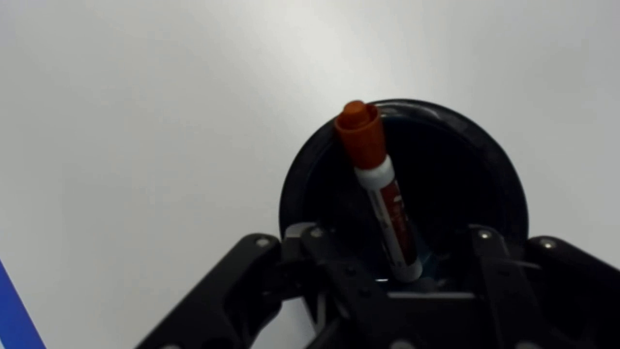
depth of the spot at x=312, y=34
The camera is 26.1 cm from the spot at x=312, y=34.
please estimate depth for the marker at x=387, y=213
14.3 cm or so.
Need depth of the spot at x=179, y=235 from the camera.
Looks like 24.4 cm.
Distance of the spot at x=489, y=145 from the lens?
Somewhere near 14.7 cm.
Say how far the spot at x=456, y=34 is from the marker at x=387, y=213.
About 17.8 cm apart.
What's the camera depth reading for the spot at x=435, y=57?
The camera is 25.4 cm from the spot at x=435, y=57.
